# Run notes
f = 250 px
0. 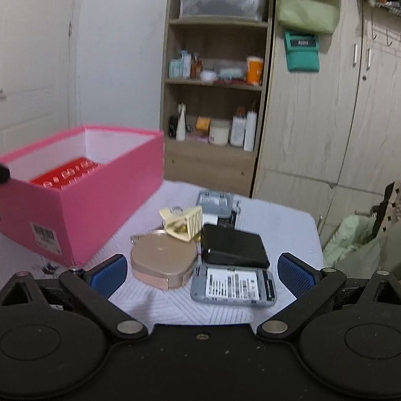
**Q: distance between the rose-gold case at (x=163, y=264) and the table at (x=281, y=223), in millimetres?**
They're about 245 millimetres apart.

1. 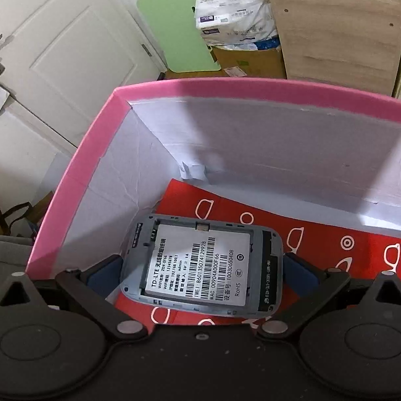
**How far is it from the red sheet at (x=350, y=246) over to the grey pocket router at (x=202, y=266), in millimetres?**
93 millimetres or so.

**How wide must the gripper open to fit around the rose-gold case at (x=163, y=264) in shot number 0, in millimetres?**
Close to 79 millimetres.

